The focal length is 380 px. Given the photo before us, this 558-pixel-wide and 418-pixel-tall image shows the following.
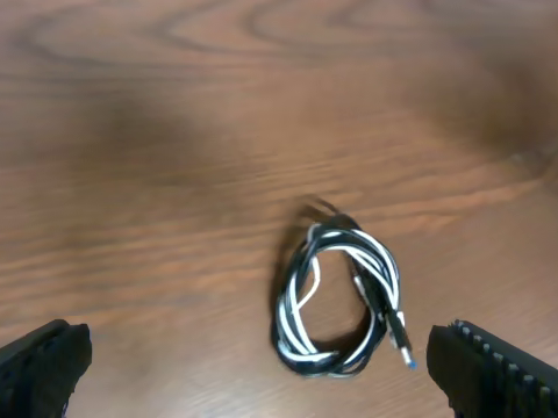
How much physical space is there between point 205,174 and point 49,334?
0.25 meters

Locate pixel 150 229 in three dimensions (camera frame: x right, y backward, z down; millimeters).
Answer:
(-102, -294, 16)

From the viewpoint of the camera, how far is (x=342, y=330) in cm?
32.1

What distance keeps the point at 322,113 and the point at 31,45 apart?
26.3 cm

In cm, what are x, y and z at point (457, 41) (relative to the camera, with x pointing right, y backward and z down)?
(21.9, -47.1, -20.7)

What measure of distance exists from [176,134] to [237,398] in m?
0.22

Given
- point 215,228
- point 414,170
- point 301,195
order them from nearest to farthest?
point 215,228 → point 301,195 → point 414,170

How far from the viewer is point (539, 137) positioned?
0.47 meters

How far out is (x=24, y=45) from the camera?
30.1 cm

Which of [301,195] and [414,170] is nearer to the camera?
[301,195]

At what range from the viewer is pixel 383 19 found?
1.448ft

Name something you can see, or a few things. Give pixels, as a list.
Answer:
- cables (341, 295)

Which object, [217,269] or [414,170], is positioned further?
[414,170]

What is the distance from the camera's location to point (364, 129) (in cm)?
38.8

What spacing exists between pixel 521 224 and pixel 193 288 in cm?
35.5

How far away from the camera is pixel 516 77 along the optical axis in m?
0.49

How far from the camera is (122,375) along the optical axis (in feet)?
0.85

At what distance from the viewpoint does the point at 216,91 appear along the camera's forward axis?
1.136 feet
